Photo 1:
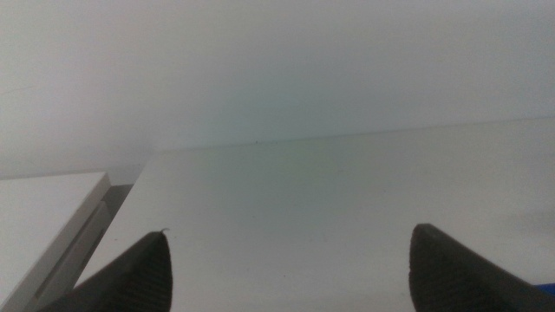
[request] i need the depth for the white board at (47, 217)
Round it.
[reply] about 20 inches
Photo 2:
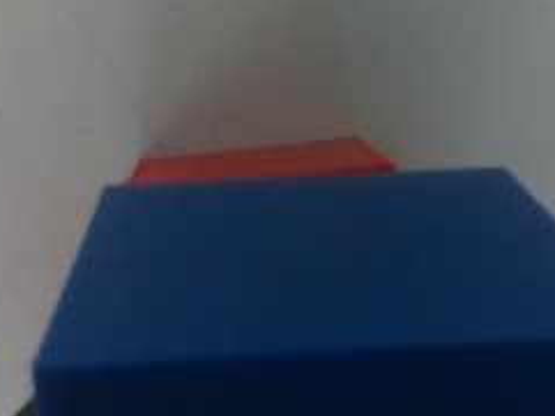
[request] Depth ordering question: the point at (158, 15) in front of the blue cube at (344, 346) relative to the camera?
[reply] nope
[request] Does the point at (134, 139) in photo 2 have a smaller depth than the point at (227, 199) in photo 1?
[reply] yep
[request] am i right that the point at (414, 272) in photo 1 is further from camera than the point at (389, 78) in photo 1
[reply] nope
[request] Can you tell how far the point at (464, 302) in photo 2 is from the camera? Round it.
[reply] about 4 inches
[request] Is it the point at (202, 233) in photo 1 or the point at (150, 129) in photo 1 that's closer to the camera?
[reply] the point at (202, 233) in photo 1
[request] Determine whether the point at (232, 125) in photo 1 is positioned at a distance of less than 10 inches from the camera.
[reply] nope
